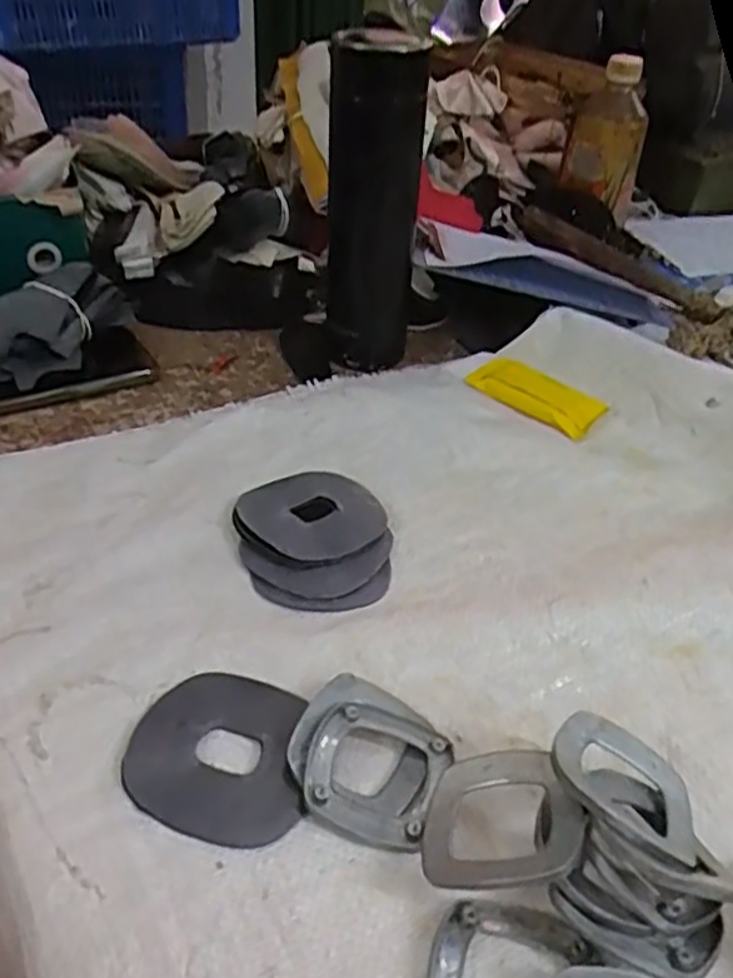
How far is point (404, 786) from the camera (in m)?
0.329
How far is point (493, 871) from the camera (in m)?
0.293
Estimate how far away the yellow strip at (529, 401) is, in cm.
58.1
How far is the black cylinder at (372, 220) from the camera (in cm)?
57.8
